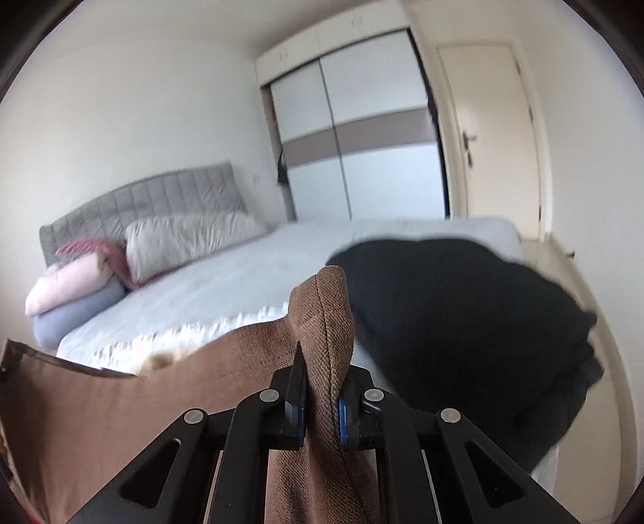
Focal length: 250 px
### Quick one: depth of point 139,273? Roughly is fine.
105 centimeters, roughly.

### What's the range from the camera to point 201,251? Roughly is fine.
Somewhere near 133 centimeters.

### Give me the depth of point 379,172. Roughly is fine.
The depth is 214 centimeters.

